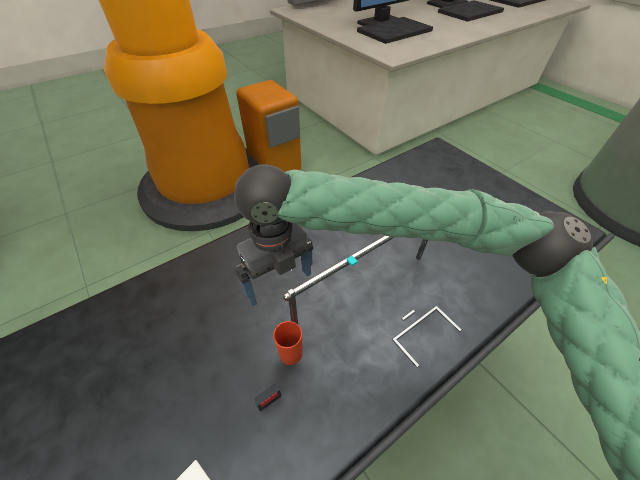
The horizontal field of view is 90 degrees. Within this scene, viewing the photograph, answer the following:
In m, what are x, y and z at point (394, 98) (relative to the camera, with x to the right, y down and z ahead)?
(0.598, -1.135, 2.559)

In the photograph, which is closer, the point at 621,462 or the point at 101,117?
the point at 621,462

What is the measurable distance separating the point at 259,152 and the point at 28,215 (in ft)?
5.859

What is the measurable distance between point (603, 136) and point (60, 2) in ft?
20.460

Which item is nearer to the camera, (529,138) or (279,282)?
(279,282)

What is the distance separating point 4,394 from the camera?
2.561ft

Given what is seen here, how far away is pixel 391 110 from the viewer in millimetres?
2628

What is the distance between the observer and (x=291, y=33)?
3125 millimetres

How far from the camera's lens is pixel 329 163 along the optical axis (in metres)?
2.832

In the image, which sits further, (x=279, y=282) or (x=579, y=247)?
(x=279, y=282)

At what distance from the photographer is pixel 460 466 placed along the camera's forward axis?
1386 mm

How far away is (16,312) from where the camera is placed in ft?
6.112

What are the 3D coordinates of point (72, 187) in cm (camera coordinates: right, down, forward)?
(-202.1, -42.9, 260.3)

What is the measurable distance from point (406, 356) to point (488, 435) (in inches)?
39.83

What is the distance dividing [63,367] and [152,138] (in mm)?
1557

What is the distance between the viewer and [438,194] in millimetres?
500

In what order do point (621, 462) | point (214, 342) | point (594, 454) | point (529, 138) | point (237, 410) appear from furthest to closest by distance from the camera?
point (529, 138)
point (594, 454)
point (214, 342)
point (237, 410)
point (621, 462)

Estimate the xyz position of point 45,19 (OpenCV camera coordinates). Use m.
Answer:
(-3.317, -2.665, 3.853)

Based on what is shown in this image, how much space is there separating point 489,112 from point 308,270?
367.3cm

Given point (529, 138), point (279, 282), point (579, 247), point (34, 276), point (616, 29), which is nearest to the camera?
point (579, 247)

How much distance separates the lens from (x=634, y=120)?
2.083 m

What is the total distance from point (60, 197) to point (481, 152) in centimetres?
360.6

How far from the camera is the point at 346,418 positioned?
0.749 meters
